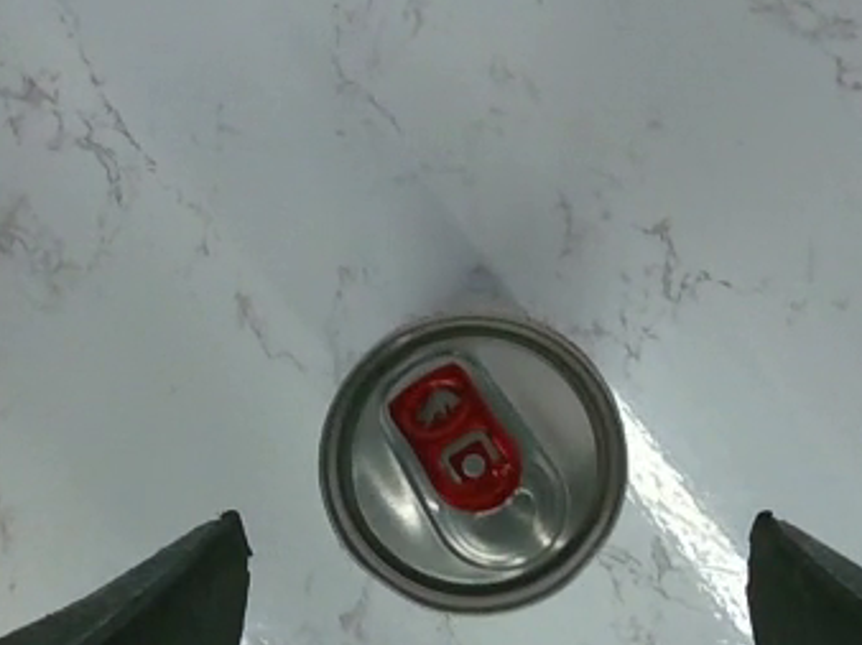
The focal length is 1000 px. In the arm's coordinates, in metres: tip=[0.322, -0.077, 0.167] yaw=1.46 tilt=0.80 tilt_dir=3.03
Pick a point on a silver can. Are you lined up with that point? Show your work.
Silver can: pixel (475, 439)
Going straight down, the gripper lands at: (496, 521)
Error right in the picture ≈ -0.004 m
Error up in the picture ≈ 0.014 m
Picture right, in the arm's axes = (cos(yaw), sin(yaw)) = (cos(1.46), sin(1.46)) = (0.111, 0.994)
Picture up, in the arm's axes = (-sin(yaw), cos(yaw)) = (-0.994, 0.111)
Move = error right × picture right + error up × picture up = -0.004 × (0.111, 0.994) + 0.014 × (-0.994, 0.111) = (-0.014, -0.002) m
Target = tip + move = (0.322, -0.077) + (-0.014, -0.002) = (0.308, -0.079) m
Distance to move = √((-0.014)² + (-0.002)²) = 0.014 m
Lined up (within 0.02 m)? 0.014 < 0.02, so yes
